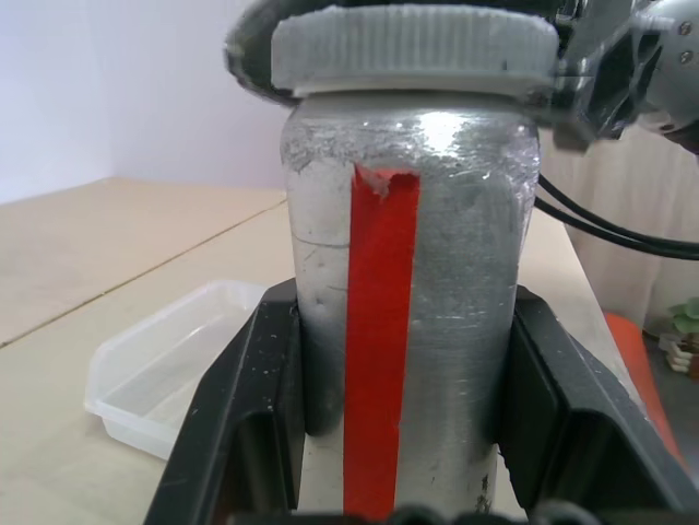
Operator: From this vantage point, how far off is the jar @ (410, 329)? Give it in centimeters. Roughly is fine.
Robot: about 6 centimeters
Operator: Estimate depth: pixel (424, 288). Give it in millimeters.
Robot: about 62 millimeters
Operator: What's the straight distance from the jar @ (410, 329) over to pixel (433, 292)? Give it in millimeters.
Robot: about 7 millimeters
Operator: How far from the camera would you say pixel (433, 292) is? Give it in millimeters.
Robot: about 63 millimeters
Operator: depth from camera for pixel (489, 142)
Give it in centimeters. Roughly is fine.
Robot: about 6 centimeters
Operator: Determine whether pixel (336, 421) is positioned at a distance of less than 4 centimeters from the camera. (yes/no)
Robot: no
